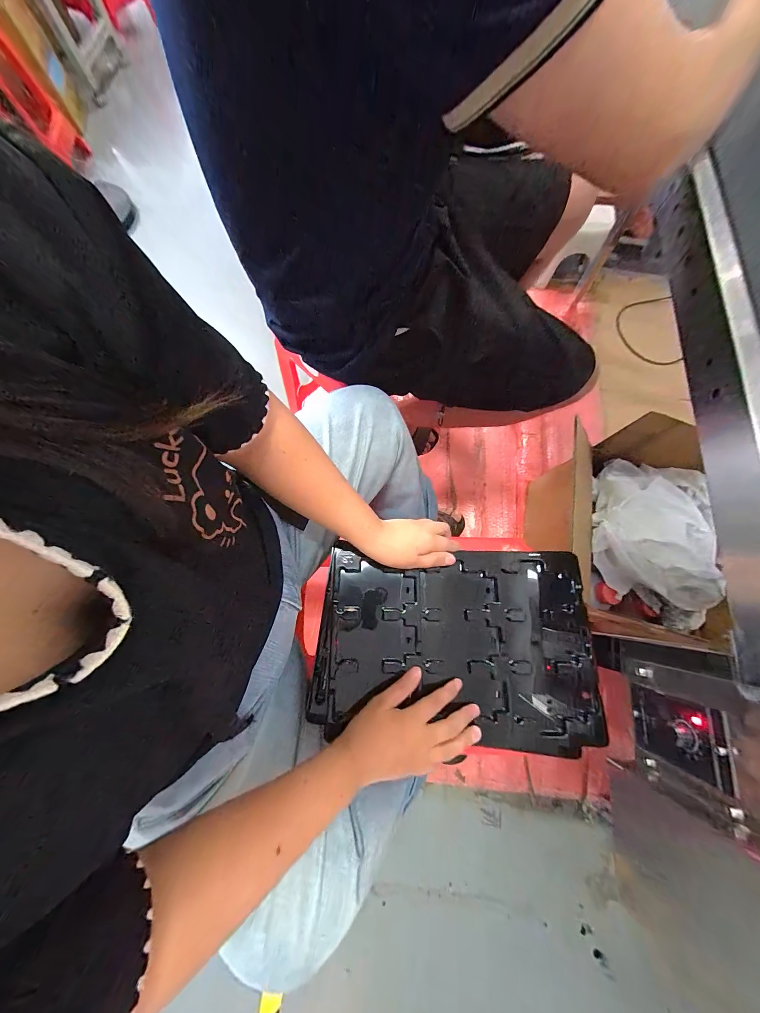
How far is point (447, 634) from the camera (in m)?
0.40
